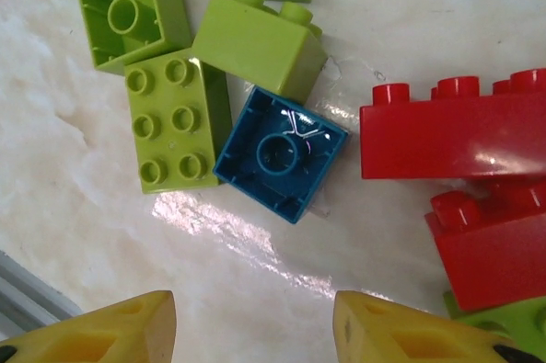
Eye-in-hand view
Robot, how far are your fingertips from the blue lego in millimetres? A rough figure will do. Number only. 54
